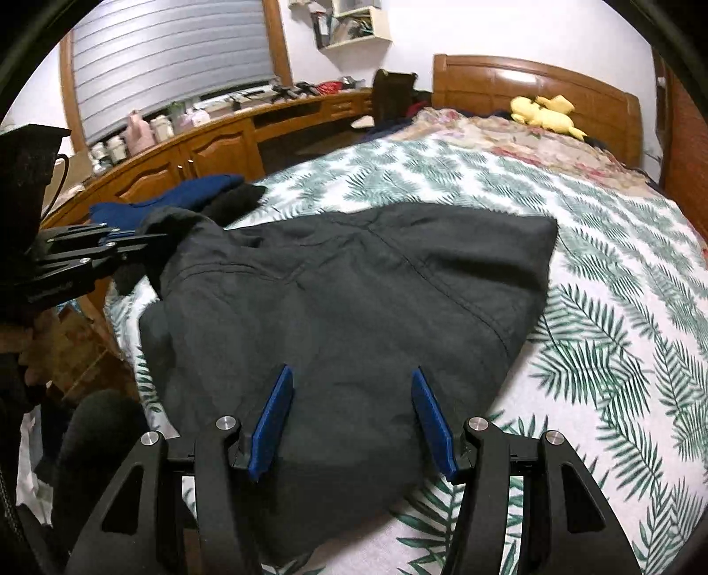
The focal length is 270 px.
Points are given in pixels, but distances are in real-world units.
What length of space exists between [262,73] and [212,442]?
2063 mm

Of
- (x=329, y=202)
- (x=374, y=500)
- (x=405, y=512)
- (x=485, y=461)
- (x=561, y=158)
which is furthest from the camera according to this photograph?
(x=561, y=158)

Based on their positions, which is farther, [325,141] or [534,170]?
[325,141]

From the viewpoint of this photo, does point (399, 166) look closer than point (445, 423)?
No

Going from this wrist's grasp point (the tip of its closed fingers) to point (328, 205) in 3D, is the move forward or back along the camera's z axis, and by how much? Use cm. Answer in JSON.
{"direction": "forward", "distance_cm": 37.2}

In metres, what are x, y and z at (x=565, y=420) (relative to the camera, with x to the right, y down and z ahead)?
(0.170, 0.094, 0.156)

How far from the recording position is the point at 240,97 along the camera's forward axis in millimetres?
1217

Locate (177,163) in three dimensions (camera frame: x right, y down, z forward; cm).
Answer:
(-71.2, -56.6, 85.5)

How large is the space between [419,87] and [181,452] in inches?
84.04

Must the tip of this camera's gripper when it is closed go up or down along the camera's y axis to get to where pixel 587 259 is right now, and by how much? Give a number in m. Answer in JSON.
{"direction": "up", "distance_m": 0.105}

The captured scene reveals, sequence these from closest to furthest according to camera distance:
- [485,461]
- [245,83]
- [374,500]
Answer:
1. [485,461]
2. [374,500]
3. [245,83]

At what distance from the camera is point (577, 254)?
1.062ft

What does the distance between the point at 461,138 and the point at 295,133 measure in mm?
901

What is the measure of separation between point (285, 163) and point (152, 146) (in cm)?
75.0

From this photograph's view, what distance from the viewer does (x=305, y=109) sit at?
4.214ft

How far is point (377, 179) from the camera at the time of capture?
595mm

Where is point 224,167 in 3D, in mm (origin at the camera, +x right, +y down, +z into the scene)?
(-572, -606, 1038)

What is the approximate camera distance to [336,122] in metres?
1.50

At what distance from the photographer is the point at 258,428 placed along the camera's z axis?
0.08m

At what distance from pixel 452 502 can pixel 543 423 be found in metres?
0.09

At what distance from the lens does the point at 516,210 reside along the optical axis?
0.45 metres

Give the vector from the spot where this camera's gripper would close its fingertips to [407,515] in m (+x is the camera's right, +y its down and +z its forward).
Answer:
(0.032, 0.093, 0.001)

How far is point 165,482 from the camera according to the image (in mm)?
52

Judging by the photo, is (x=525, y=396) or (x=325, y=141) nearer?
(x=525, y=396)

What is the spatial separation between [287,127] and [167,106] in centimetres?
73.0

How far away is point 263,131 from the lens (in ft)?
3.66

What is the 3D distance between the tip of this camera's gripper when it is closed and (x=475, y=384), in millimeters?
72
